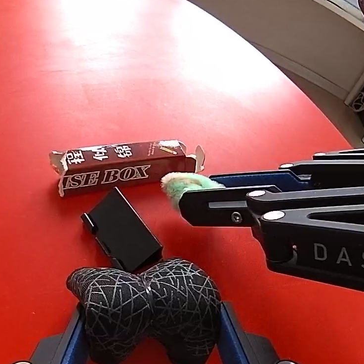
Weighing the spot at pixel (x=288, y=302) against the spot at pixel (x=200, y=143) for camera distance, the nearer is the spot at pixel (x=288, y=302).
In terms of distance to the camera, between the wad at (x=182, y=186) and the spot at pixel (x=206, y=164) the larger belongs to the spot at pixel (x=206, y=164).
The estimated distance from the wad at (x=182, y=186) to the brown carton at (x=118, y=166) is 3.9 cm.
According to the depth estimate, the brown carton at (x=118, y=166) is 16.9 cm from the camera.
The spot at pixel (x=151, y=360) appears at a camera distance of 11.5 cm.
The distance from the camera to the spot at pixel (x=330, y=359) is 13.7 cm.
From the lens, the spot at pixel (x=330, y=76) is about 184.1 cm away.
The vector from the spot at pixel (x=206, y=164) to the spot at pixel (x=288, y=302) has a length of 10.6 cm.
